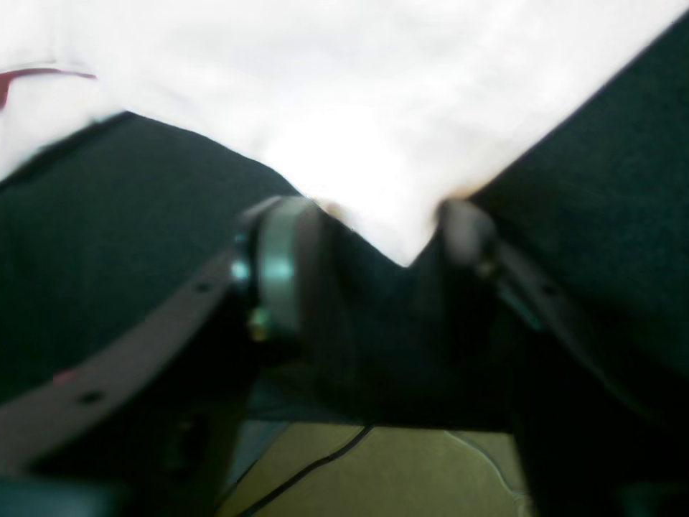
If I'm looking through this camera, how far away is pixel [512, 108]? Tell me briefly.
In camera coordinates, pixel [512, 108] has a depth of 9.5 cm.
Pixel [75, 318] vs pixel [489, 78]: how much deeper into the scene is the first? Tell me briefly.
Taking pixel [489, 78] as the reference, pixel [75, 318] is farther away by 13.5 cm.
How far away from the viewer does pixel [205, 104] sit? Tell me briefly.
Seen from the camera, pixel [205, 104] lies at a depth of 12.1 cm.
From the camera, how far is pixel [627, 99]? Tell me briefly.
From where the picture was taken, pixel [627, 99] is about 8.4 cm away.
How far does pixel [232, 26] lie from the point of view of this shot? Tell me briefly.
From the lens, pixel [232, 26] is about 11.0 cm away.
